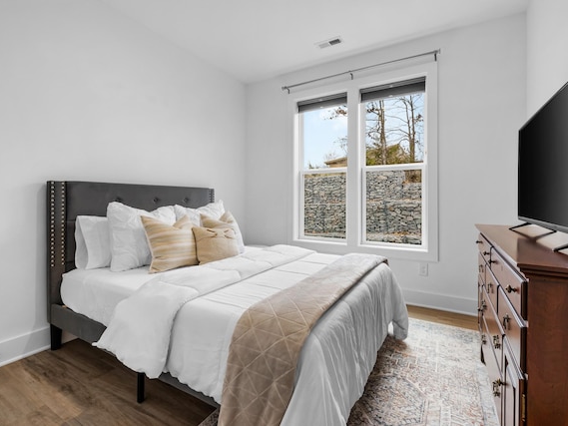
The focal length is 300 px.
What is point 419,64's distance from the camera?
9.78 feet

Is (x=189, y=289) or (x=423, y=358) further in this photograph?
(x=423, y=358)

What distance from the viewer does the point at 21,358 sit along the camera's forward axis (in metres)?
2.19

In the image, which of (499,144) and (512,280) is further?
(499,144)

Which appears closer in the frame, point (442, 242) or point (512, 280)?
point (512, 280)

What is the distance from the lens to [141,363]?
148cm

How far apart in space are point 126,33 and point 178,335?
2.73 metres

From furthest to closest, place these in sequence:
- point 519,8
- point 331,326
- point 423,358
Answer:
point 519,8
point 423,358
point 331,326

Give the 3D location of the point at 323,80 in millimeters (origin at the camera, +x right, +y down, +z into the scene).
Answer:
(478, -1574, 3545)

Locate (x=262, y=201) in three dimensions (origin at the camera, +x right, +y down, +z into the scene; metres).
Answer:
(-0.29, -0.16, 4.09)

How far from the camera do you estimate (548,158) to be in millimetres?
1266

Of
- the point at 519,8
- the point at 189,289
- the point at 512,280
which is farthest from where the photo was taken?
the point at 519,8

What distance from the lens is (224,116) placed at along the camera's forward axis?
3.86 m

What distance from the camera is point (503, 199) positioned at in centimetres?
265

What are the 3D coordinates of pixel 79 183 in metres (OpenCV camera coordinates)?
(-1.56, -0.23, 2.37)

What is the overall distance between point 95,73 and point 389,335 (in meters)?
3.26

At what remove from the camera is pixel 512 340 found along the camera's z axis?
3.28 ft

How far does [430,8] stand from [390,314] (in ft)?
8.47

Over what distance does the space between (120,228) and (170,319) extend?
115cm

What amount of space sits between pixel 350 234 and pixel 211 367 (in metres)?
2.39

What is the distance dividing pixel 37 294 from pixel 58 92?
60.0 inches

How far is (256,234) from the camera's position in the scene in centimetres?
415

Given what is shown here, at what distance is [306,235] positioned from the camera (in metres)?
3.90
